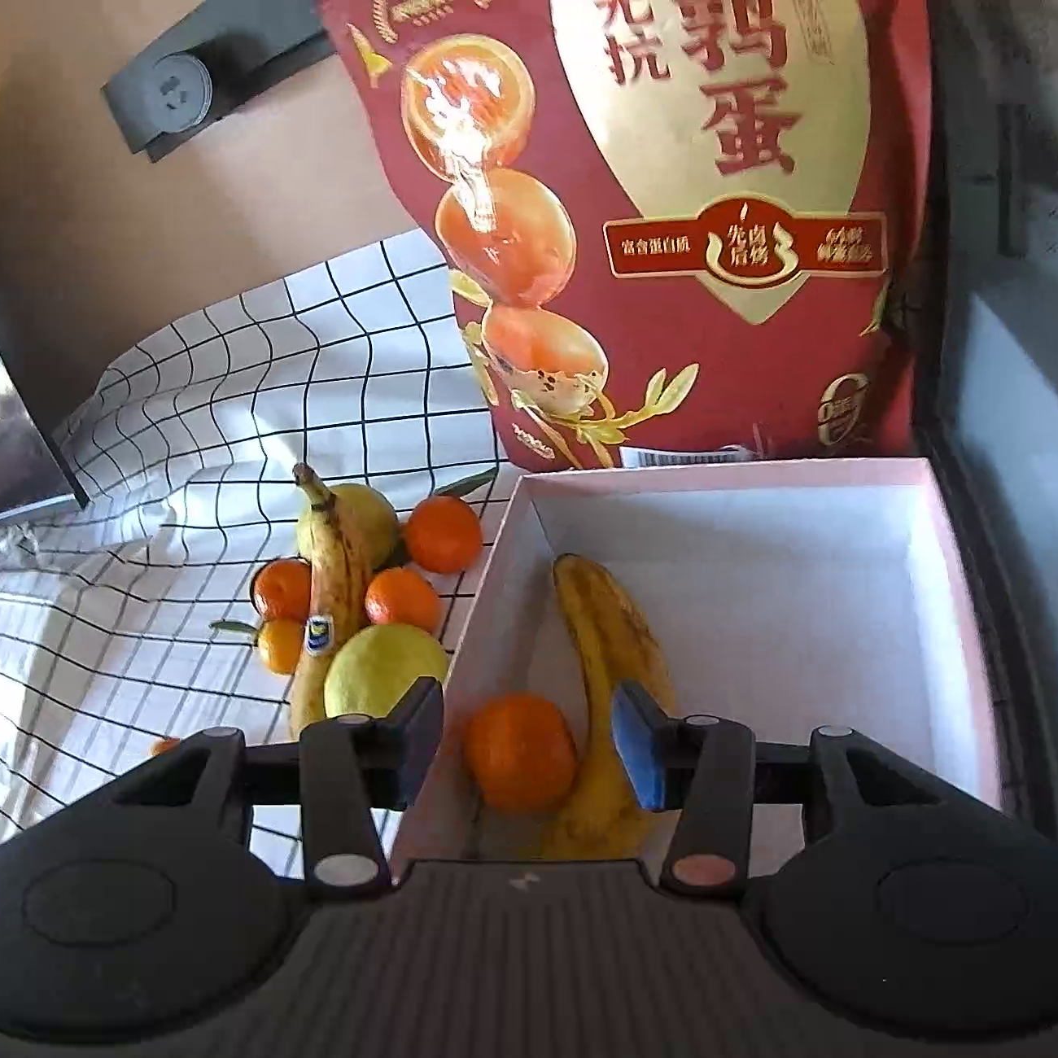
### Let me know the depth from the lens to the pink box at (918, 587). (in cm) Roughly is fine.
25 cm

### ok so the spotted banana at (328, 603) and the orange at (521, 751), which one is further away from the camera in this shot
the spotted banana

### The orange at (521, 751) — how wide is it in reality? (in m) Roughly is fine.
0.04 m

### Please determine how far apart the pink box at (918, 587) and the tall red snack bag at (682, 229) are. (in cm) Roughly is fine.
19 cm

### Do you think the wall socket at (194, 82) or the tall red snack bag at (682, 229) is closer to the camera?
the tall red snack bag

